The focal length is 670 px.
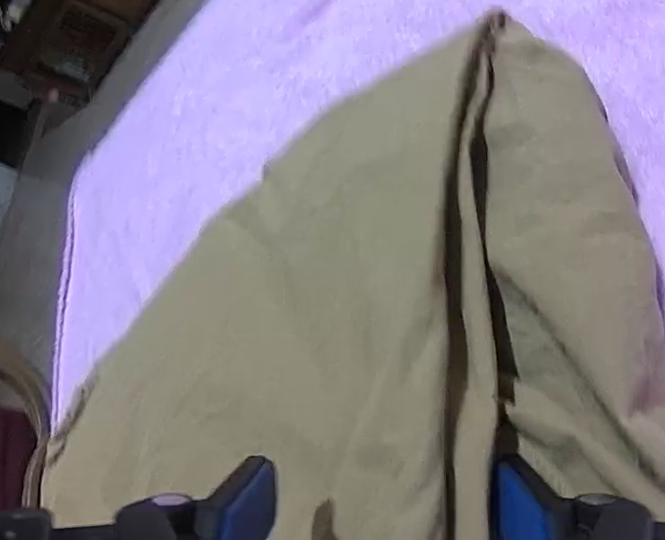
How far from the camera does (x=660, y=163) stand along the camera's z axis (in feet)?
0.531

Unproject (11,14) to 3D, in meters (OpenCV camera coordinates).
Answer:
(-1.140, -0.906, 2.037)

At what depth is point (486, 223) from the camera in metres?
0.178

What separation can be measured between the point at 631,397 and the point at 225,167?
283 mm

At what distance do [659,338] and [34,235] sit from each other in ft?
8.786

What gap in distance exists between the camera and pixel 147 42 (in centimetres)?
202.8

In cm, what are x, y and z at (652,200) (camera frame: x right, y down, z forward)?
(8.3, -1.9, 16.0)

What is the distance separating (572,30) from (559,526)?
168 mm

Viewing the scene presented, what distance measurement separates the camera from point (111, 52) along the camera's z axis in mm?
2221

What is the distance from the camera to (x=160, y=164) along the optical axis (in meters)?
0.456

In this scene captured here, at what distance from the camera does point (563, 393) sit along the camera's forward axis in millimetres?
147

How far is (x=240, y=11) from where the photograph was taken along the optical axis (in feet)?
1.422

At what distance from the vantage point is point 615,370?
0.457 ft

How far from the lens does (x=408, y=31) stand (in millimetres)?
277

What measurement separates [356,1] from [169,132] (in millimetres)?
193

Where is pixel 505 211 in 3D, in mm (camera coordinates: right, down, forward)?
(46, -16, 176)

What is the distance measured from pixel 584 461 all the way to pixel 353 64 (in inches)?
8.77

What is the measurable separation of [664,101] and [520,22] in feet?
0.247
